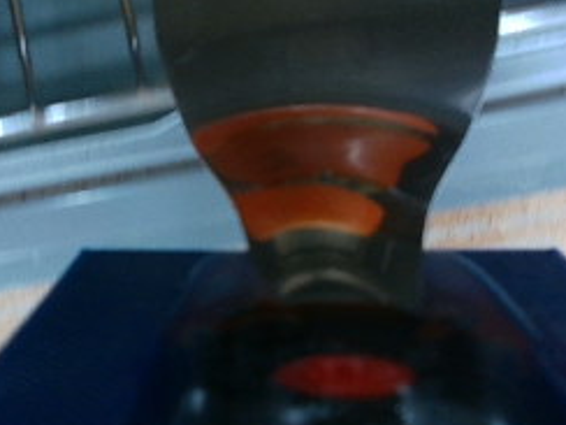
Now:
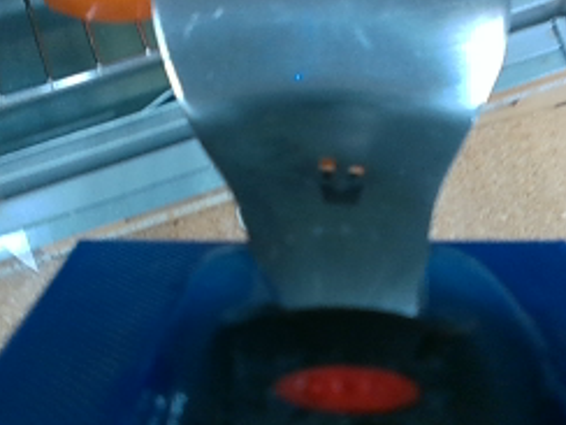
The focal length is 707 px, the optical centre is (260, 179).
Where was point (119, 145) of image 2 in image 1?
[113, 170]
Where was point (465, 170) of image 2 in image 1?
out of view
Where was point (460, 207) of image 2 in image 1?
out of view
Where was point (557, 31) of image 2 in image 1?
out of view
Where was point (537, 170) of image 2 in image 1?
out of view
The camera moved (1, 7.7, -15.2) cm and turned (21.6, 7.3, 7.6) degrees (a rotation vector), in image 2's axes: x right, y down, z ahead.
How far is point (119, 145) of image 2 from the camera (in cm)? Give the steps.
Match in image 1: (113, 170)
Lens distortion: small
With the camera's turn undone = (113, 170) rotated by (-21.6, -7.3, -7.6) degrees = (19, 482)
Disparity in y = 482 - 145 = 337 px
Pixels from centre = 482 - 179 = 303 px
Depth = (focal length × move down - pixels from centre × move ahead) / disparity = (707 × 7.7 - 303 × (-15.2)) / 337 = (5443.9 - (-4605.6)) / 337 = 10049.5 / 337 = 29.8 cm
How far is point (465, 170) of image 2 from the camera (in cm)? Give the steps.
Match in image 1: out of view, so can't triangulate
Depth ≈ 38.2 cm
